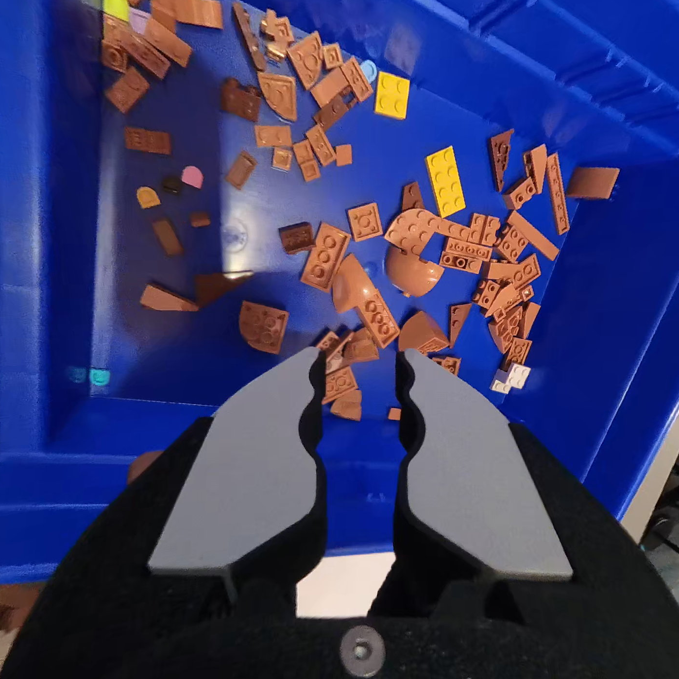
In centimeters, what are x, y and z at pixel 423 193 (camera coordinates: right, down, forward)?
(4.7, -7.8, 22.2)

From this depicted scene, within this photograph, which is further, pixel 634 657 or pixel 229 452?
pixel 229 452

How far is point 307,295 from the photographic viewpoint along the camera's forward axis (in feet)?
0.714

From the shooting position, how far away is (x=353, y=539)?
0.493 feet

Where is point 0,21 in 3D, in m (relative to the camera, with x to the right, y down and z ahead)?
(-0.093, -0.086, 0.124)

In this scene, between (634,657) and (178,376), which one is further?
(178,376)

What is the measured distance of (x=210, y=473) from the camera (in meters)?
0.079

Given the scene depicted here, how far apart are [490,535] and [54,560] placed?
0.128m

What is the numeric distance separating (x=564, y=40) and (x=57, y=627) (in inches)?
8.58

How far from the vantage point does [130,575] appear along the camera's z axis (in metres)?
0.060

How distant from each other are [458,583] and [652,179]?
254mm

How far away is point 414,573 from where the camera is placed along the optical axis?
0.069 meters

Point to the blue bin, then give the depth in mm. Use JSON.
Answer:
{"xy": [653, 316], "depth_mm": 201}

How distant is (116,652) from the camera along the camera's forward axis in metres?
0.050

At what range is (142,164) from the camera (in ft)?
0.598

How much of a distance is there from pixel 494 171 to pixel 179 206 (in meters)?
0.168

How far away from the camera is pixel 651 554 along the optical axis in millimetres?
1996
